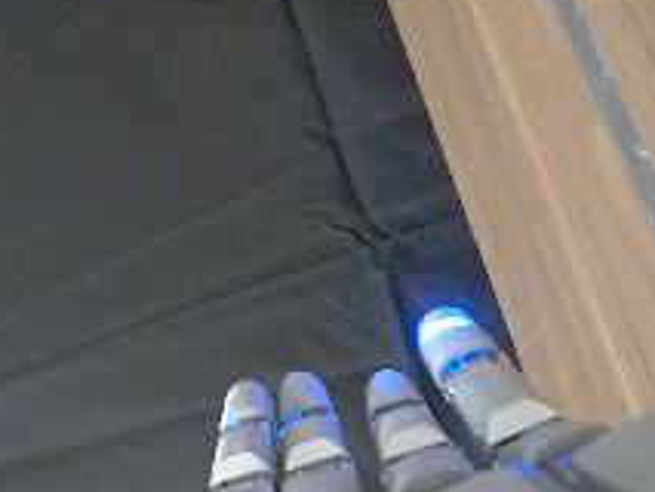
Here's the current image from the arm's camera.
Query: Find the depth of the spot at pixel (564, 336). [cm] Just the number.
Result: 45.5
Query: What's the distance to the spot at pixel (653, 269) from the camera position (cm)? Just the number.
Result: 33.5
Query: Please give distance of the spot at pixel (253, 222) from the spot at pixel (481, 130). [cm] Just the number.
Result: 28.9
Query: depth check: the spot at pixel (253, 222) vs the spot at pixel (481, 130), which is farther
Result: spot at pixel (253, 222)
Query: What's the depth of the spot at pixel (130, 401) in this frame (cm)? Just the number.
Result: 69.6
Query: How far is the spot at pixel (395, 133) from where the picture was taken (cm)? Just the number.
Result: 73.2
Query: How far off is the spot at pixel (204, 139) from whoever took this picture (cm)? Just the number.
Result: 77.7
